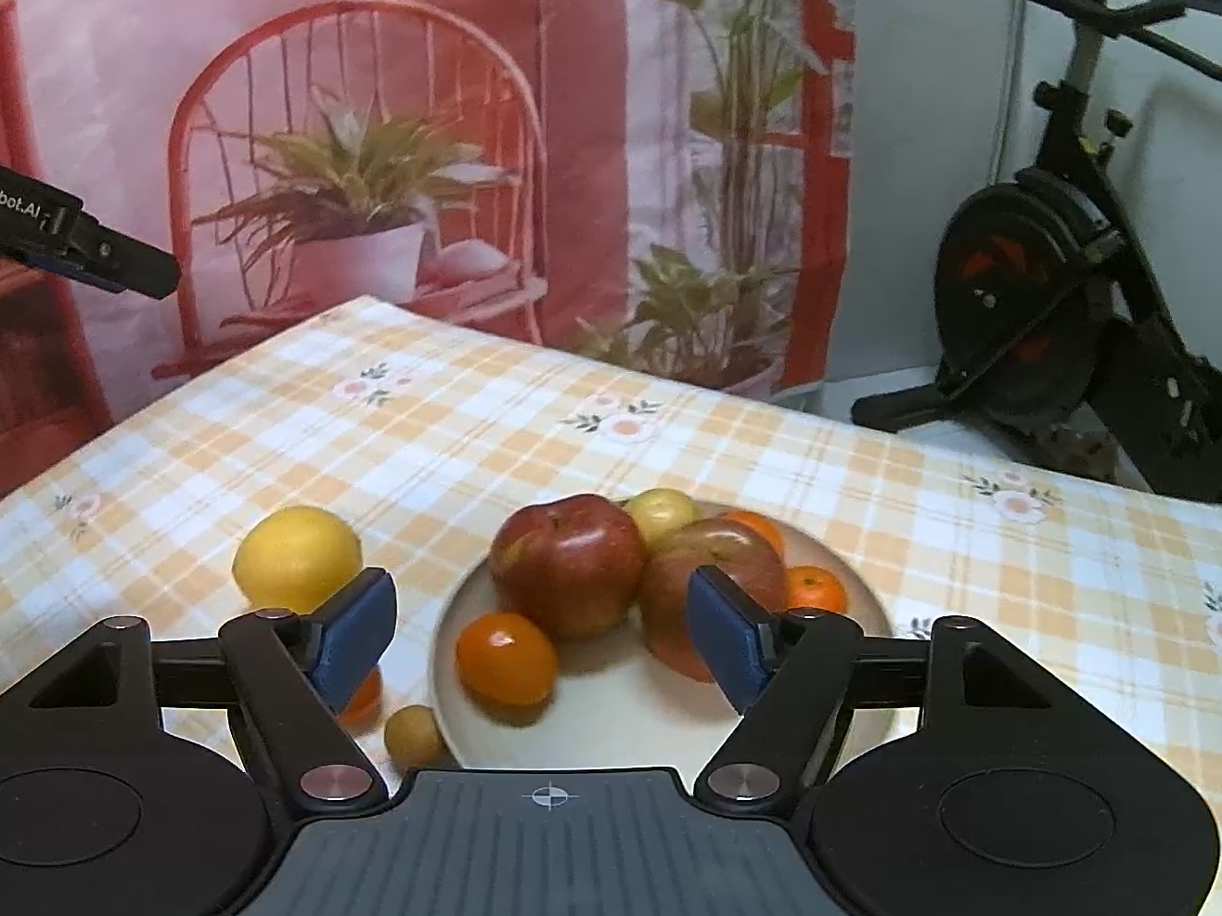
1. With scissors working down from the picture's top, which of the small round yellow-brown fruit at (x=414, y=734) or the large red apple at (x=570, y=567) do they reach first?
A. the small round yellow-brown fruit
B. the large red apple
B. the large red apple
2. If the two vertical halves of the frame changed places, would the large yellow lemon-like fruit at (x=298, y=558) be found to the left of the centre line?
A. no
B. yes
A. no
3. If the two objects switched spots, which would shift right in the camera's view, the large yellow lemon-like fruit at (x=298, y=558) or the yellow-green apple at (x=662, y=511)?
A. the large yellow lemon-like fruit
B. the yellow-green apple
A. the large yellow lemon-like fruit
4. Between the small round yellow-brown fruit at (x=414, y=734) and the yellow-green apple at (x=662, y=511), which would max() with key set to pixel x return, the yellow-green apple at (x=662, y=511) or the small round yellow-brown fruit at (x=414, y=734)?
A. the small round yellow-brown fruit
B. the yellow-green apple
B. the yellow-green apple
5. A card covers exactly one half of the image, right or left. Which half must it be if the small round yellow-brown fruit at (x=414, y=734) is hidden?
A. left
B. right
A. left
